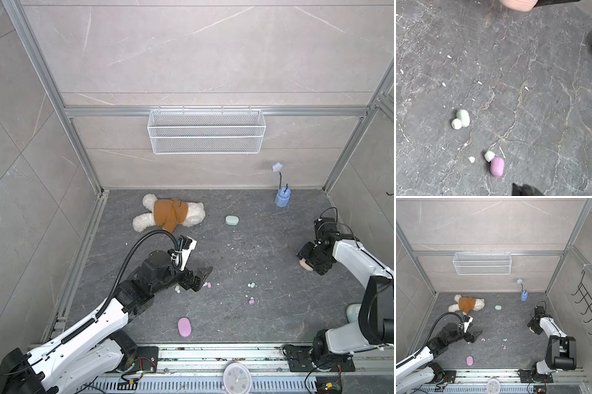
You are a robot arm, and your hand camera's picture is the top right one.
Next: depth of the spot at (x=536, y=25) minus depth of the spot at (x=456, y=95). Approximately 0.183 meters.
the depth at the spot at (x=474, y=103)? Depth: 0.392 meters.
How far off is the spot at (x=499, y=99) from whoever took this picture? Roughly 0.421 meters.
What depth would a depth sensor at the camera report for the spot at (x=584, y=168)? It's 0.441 meters away.
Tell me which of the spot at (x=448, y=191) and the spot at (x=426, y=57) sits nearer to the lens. The spot at (x=448, y=191) sits closer.
